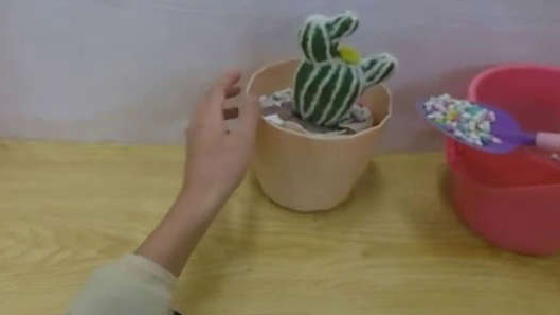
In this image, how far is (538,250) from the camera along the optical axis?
628mm

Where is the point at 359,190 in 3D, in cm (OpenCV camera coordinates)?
(10.5, 4.7, 69.2)

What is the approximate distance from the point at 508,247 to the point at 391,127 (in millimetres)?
221

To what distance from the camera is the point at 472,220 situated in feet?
2.091

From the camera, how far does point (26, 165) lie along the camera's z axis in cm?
67.0

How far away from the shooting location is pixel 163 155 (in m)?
0.696

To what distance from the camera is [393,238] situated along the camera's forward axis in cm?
63.7

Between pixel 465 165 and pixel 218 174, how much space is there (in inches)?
11.66

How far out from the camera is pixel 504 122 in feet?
1.677

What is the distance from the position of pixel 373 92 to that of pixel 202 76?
22.0 centimetres

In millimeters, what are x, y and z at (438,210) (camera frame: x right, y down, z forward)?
(205, 74, 678)

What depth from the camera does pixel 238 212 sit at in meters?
0.645

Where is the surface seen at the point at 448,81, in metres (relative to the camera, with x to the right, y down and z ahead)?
(0.230, -0.114, 0.694)

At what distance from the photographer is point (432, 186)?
716 mm

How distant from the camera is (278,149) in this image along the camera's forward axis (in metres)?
0.573

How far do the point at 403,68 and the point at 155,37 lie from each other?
323 millimetres
